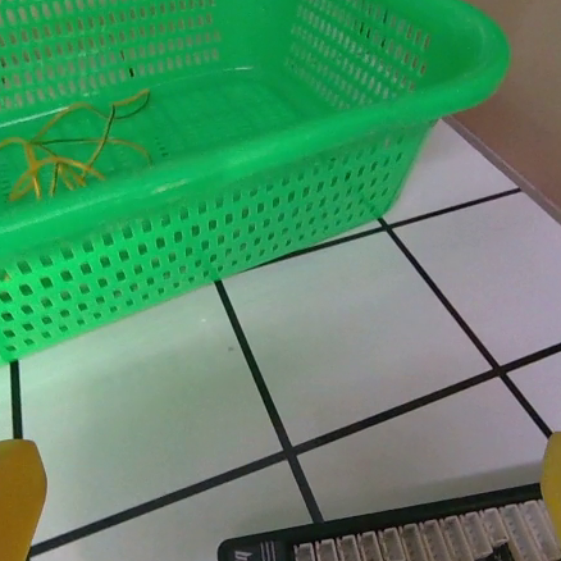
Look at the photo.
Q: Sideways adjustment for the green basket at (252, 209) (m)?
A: left 0.013 m
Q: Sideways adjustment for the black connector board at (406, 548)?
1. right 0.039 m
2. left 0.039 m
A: 1. right 0.039 m
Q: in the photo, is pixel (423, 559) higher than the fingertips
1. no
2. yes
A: 1. no
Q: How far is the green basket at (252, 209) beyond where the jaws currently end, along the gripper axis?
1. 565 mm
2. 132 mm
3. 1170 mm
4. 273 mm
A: 2. 132 mm
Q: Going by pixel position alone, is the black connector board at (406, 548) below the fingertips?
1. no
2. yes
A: 2. yes
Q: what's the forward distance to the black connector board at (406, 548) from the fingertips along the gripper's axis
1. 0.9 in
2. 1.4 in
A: 2. 1.4 in
